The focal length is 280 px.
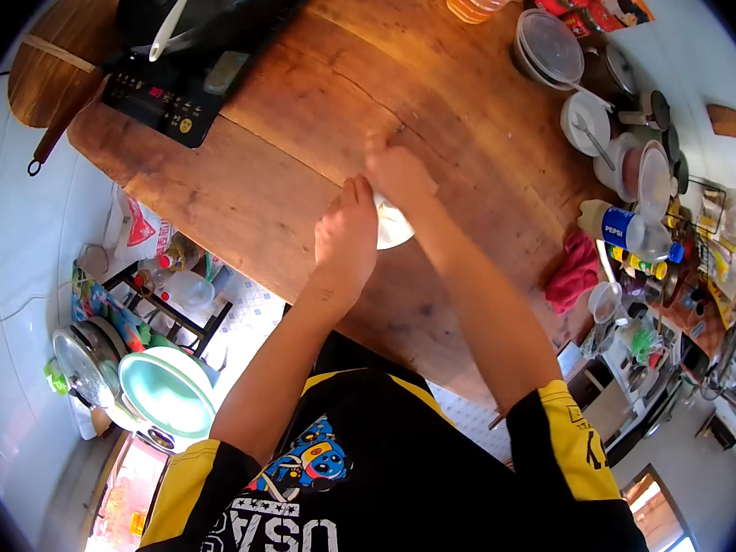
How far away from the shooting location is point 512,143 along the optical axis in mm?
408

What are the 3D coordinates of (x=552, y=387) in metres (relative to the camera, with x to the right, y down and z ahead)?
(0.160, 0.096, 0.193)

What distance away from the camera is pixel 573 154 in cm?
41.3

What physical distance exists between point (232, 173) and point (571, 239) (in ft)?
2.146

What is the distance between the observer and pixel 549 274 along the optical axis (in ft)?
1.681

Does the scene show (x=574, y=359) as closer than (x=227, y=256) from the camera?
No

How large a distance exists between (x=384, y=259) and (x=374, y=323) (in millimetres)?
119

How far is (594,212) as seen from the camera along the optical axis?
16.23 inches

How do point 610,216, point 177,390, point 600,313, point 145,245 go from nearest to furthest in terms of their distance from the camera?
point 610,216 < point 600,313 < point 145,245 < point 177,390

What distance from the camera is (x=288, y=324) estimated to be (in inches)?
11.33

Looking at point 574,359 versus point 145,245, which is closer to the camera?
point 574,359

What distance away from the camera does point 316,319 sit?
11.41 inches

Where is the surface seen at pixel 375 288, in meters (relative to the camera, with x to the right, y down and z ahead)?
(0.013, 0.022, 0.493)

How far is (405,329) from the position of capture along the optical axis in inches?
20.87

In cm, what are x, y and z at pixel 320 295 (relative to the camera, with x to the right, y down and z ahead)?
(-5.0, 2.0, 29.8)

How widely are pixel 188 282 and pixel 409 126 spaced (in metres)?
0.880

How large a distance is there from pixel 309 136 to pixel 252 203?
0.140 metres

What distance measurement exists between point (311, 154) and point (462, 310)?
0.315m

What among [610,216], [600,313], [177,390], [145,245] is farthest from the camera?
[177,390]

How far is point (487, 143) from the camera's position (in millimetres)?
409

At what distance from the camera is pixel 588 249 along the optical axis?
19.04 inches

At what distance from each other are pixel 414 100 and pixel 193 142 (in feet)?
1.134
